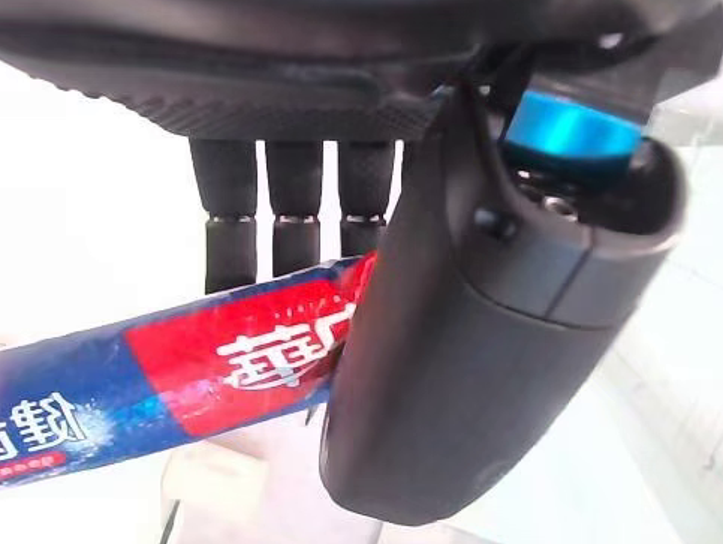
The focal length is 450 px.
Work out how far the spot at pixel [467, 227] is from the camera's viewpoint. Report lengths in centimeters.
5.1 cm.
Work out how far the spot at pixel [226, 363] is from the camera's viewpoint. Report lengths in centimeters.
10.0 cm.
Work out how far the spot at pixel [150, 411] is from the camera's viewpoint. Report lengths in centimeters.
9.8 cm.
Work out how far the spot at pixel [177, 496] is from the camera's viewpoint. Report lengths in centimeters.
56.6 cm.
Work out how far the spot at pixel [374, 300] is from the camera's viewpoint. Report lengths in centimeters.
6.8 cm.
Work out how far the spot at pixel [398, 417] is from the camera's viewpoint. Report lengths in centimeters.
6.9 cm.
